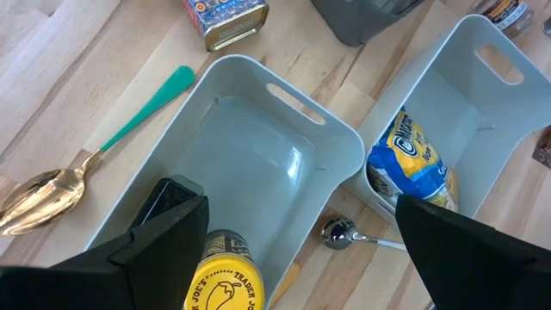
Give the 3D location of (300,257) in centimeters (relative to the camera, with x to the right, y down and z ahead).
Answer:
(2.4, 10.3, 28.9)

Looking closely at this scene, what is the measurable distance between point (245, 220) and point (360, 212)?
125 millimetres

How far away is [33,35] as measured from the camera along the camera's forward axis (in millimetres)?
248

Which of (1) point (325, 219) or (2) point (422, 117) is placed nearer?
(1) point (325, 219)

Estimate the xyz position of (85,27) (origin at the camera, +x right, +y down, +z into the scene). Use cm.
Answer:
(-17.9, -12.1, 25.7)

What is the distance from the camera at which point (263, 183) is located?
0.929ft

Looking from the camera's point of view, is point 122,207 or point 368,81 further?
point 368,81

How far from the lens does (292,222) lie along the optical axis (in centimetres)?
27.2

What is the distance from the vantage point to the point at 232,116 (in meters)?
0.279

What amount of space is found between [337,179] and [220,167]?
113 mm

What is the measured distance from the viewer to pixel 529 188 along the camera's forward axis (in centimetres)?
35.3

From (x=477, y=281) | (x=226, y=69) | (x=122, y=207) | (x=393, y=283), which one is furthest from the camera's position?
(x=393, y=283)

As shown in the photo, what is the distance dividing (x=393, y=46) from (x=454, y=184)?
172 mm

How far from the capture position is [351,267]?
0.984 feet

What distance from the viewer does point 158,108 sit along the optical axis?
0.266 meters

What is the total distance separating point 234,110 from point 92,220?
166mm

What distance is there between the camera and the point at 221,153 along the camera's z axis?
0.275 m
